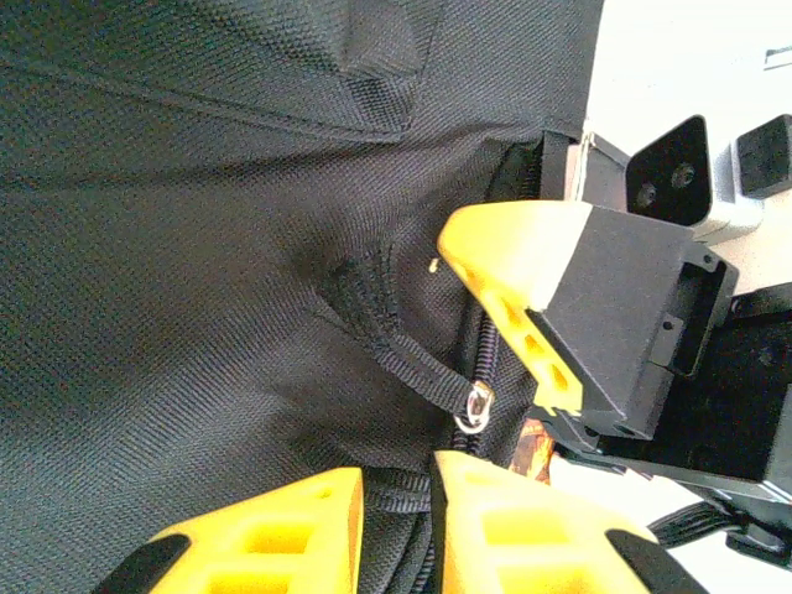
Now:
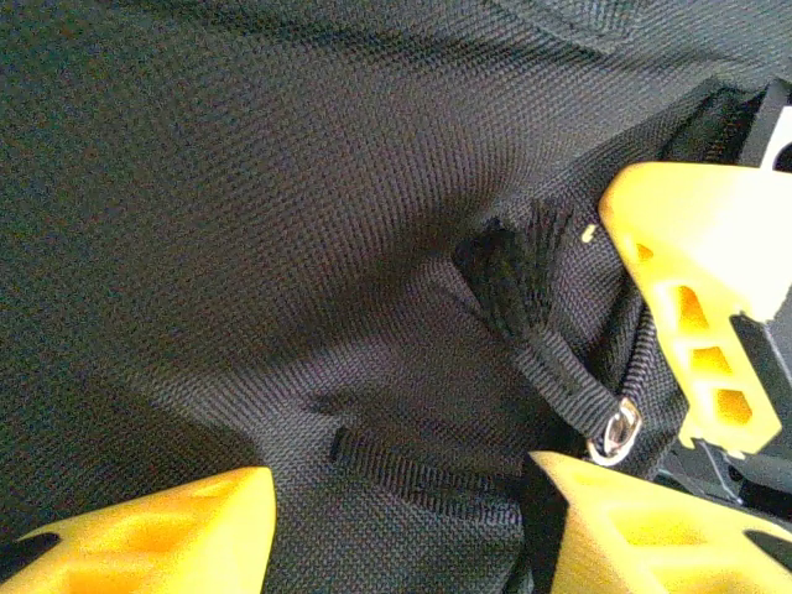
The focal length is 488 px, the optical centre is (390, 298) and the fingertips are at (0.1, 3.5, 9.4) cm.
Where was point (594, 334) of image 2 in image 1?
[451, 337]
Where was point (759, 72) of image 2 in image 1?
[526, 130]
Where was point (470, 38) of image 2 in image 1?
[293, 153]
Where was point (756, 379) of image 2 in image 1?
[555, 353]
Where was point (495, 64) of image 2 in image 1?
[319, 164]
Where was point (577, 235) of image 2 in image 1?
[425, 268]
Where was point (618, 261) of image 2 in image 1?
[460, 283]
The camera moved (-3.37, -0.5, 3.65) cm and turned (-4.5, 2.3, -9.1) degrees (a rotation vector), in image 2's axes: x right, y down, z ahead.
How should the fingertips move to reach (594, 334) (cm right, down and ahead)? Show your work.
In image 1: (451, 337)
Lens distortion: small
Corrected for the turn = (451, 337) rotated by (4.5, -2.3, 9.1) degrees = (427, 306)
Parallax in x = 427 − 594 = -167 px
Pixels from centre = 427 − 390 = 37 px
Depth = (focal length × move right − pixels from centre × move ahead) / parallax = (488 × (-3.37) − 37 × 3.65) / (-167) = (-1644.56 − 135.05) / (-167) = -1779.61 / (-167) = 10.7 cm
Right of the camera = (x − centre x) × depth / focal length = (594 − 390) × 10.7 / 488 = 4.5 cm
Down from the camera = (y − centre y) × depth / focal length = (334 − 298) × 10.7 / 488 = 0.8 cm
Offset = (right, down, depth) − fingertips = (4.5, 0.8, 10.7) − (0.1, 3.5, 9.4) = (4.4, -2.7, 1.3) cm
Between the fingers? no
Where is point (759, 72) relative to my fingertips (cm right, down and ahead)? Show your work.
In image 1: (526, 130)
Lens distortion: small
Corrected for the turn = (526, 130) rotated by (4.5, -2.3, 9.1) degrees = (537, 111)
Parallax in x = 537 − 759 = -222 px
Pixels from centre = 537 − 390 = 147 px
Depth = (focal length × move right − pixels from centre × move ahead) / parallax = (488 × (-3.37) − 147 × 3.65) / (-222) = (-1644.56 − 536.55) / (-222) = -2181.11 / (-222) = 9.8 cm
Right of the camera = (x − centre x) × depth / focal length = (759 − 390) × 9.8 / 488 = 7.4 cm
Down from the camera = (y − centre y) × depth / focal length = (72 − 298) × 9.8 / 488 = -4.5 cm
Offset = (right, down, depth) − fingertips = (7.4, -4.5, 9.8) − (0.1, 3.5, 9.4) = (7.3, -8.0, 0.4) cm
Between the fingers? no
